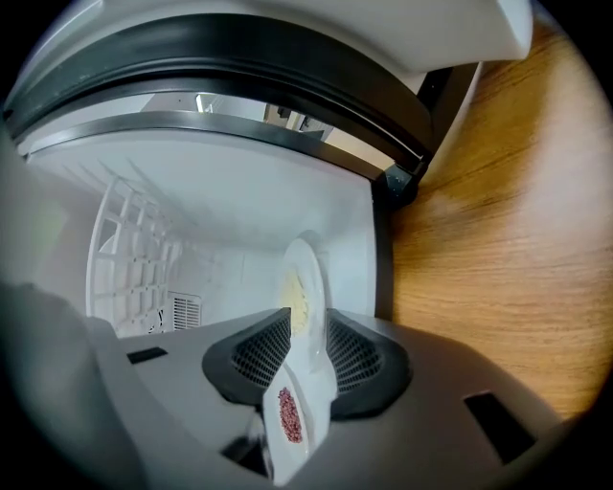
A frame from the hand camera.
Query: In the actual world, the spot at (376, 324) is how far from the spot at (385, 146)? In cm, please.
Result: 11.0
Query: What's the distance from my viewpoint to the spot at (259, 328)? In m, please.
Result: 0.073
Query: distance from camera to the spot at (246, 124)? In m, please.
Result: 0.071
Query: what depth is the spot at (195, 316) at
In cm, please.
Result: 20.2
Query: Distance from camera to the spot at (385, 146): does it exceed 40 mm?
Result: Yes.
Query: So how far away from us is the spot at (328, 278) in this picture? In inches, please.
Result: 4.8
